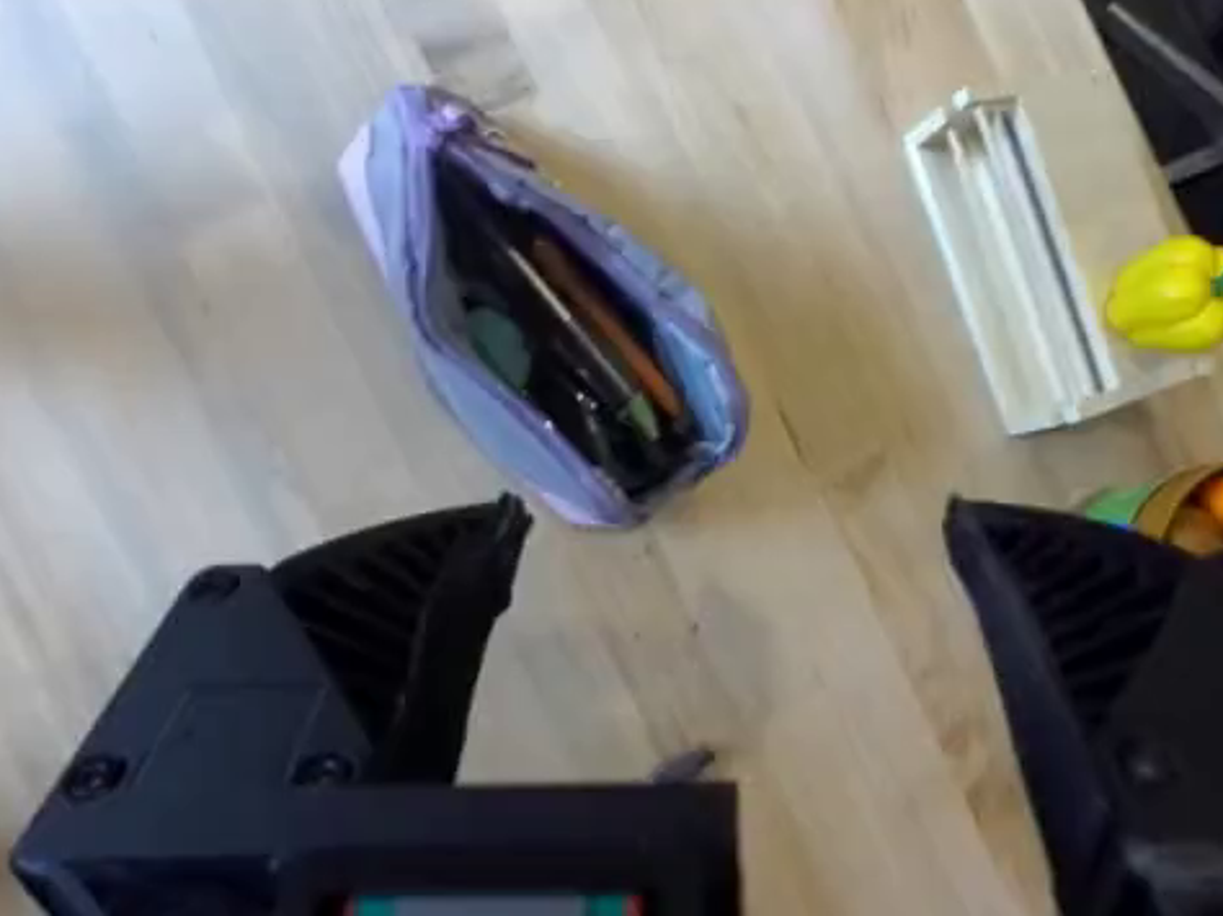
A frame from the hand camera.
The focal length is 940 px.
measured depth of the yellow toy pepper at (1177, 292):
46.8 cm.
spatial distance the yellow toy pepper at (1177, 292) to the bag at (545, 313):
30.8 cm.
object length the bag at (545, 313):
20.8 cm.
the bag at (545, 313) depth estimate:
42.4 cm.
